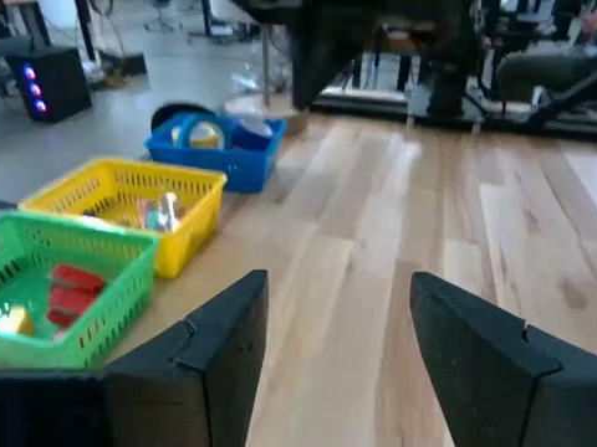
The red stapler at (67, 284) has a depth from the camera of 320 millimeters.
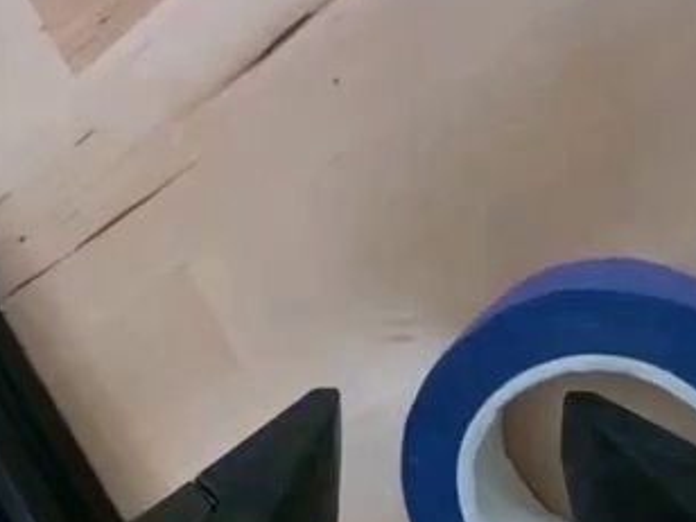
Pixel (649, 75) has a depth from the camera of 114 millimeters.
